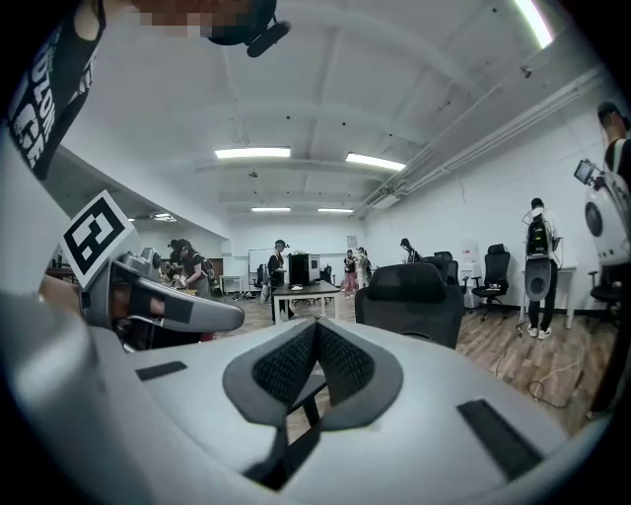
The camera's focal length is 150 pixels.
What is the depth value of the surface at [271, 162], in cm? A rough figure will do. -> Close to 316 cm.
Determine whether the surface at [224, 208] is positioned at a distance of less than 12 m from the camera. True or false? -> True.
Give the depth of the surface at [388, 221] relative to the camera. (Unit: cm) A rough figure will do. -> Estimated at 505 cm.
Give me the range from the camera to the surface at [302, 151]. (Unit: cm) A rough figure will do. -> Somewhere near 318 cm.
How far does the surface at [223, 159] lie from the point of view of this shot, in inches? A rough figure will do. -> The surface at [223, 159] sits about 115 in away.
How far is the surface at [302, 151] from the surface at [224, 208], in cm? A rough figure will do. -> Best guess: 370 cm.
